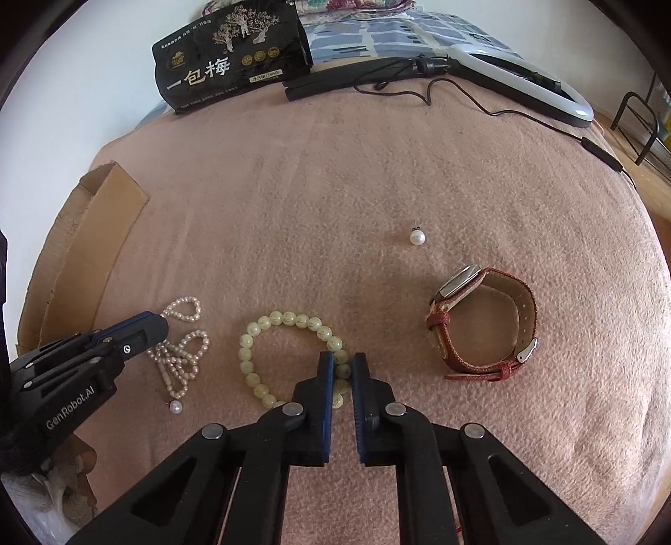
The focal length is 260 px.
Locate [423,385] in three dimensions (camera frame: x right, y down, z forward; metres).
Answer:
(0.042, 0.046, 0.117)

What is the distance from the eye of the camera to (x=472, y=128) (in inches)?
7.07

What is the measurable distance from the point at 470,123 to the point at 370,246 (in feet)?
0.567

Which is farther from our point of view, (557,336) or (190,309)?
(190,309)

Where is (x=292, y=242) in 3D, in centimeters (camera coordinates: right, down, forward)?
(-2.9, -3.1, 16.0)

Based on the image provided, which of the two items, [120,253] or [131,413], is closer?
[131,413]

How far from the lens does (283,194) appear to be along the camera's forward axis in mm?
177

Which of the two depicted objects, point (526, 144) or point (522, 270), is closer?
point (522, 270)

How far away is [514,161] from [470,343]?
0.164 metres

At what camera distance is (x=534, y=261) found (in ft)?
0.419

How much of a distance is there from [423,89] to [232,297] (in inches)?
11.49

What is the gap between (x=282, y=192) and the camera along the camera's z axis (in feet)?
0.585

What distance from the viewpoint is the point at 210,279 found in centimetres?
16.1

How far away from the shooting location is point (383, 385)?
0.317 ft

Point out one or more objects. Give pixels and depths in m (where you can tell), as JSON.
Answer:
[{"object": "wristwatch", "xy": [482, 323], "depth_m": 0.122}, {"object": "pale green bead bracelet", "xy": [289, 356]}, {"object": "ring light", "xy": [524, 80]}, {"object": "single pearl earring", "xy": [417, 237], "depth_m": 0.141}, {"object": "black snack bag", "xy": [231, 55]}]

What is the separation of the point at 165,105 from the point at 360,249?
2.235 ft

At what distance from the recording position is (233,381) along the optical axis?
5.24 inches

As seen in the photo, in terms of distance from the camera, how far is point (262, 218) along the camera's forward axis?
172 mm
